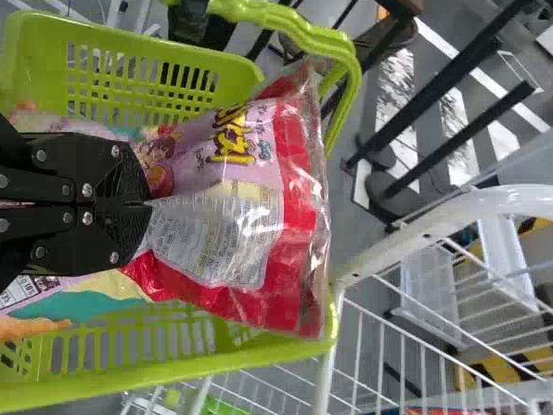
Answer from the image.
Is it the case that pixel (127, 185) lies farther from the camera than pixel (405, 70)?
No.
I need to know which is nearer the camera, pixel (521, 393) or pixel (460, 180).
Pixel (521, 393).
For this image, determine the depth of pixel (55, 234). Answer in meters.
Approx. 0.125 metres.
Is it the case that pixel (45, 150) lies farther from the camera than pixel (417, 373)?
No.
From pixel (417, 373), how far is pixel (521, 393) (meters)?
Approx. 1.422 metres.
